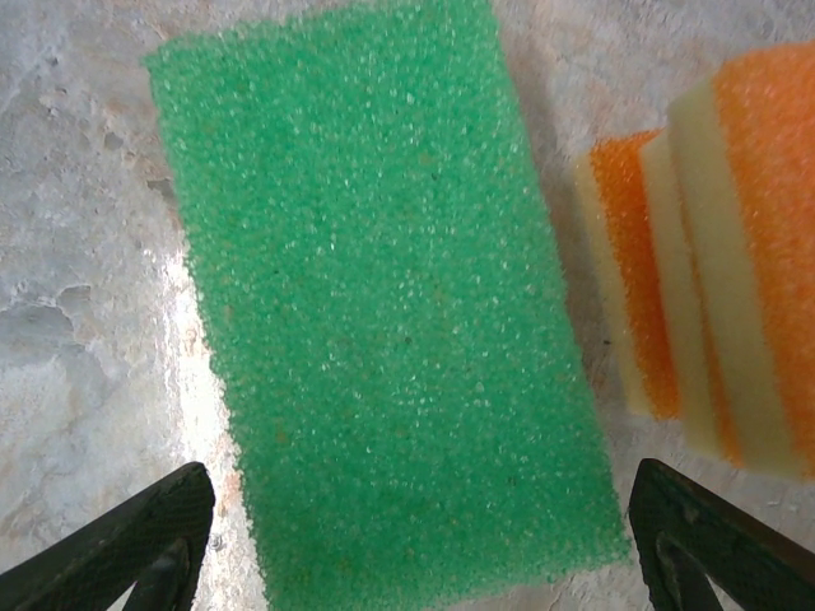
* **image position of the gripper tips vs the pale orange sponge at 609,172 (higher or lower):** lower
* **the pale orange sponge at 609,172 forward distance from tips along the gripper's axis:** 0.05 m
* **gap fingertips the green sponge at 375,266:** 0.04 m
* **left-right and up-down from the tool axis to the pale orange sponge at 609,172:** 0.04 m to the right / 0.05 m up
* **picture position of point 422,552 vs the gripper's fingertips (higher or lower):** lower
